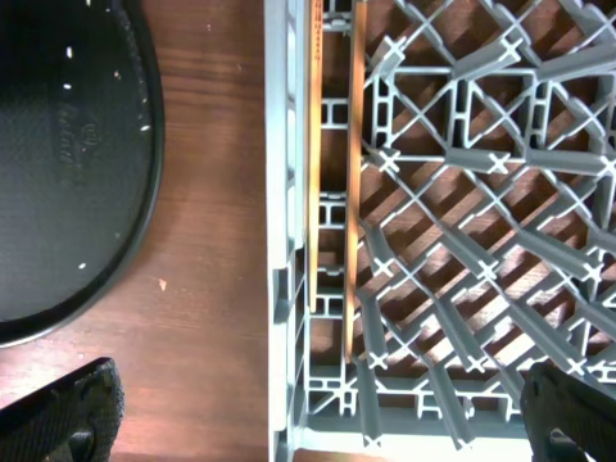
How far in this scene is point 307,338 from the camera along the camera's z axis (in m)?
0.314

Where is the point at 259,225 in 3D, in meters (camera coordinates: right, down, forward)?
(-0.035, -0.004, 0.311)

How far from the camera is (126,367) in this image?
347 mm

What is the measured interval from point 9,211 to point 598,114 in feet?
1.399

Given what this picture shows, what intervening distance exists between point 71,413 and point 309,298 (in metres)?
0.225

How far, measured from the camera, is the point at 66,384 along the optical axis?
0.078m

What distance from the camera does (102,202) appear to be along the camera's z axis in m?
0.313

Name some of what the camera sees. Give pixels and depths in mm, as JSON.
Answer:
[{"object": "wooden chopsticks", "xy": [354, 231], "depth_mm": 291}]

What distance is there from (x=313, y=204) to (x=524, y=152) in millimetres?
142

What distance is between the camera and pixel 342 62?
276mm

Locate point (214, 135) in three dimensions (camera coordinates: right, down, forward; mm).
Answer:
(-66, -68, 299)

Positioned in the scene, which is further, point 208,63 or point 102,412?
point 208,63

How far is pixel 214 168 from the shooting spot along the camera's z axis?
304mm

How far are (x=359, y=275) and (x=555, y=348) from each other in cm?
13.3

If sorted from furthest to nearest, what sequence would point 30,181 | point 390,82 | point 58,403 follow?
point 30,181 → point 390,82 → point 58,403

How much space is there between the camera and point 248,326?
329 millimetres

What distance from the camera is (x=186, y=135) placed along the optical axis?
30.1 centimetres

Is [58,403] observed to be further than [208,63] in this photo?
No
